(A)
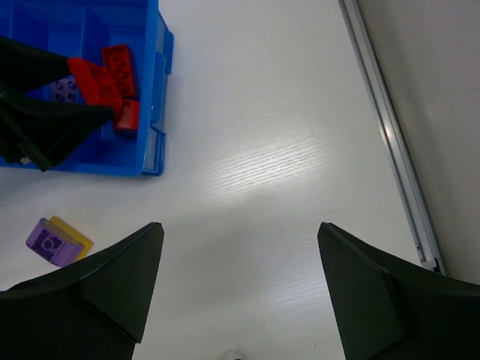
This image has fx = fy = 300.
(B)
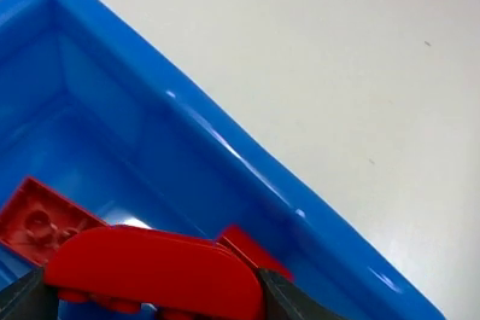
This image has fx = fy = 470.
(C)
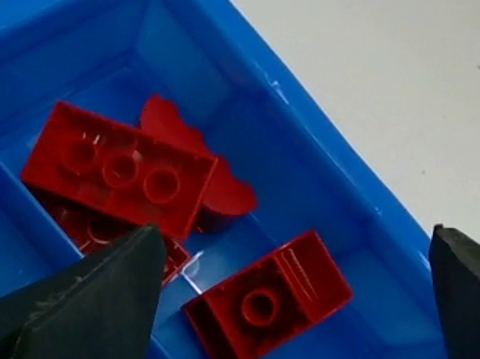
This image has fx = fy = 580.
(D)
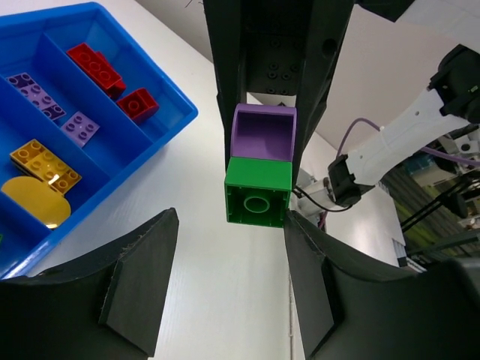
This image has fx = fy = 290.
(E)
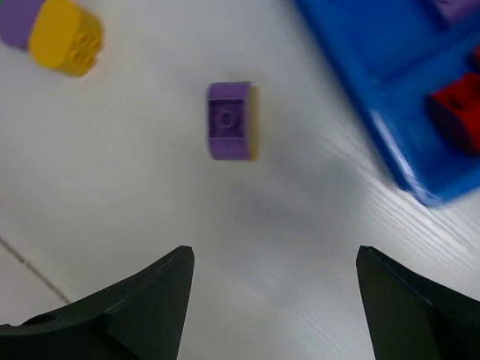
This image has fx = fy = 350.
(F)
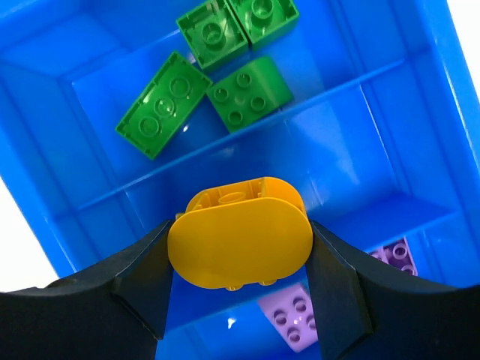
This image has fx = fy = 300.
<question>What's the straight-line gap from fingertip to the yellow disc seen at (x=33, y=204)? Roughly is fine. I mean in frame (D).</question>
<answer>about 233 millimetres</answer>
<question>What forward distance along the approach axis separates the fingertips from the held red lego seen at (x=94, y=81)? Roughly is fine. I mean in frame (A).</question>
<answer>about 195 millimetres</answer>
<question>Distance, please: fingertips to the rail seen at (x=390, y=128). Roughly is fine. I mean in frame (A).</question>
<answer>about 315 millimetres</answer>
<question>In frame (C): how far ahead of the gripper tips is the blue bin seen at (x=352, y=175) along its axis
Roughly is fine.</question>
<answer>about 50 millimetres</answer>
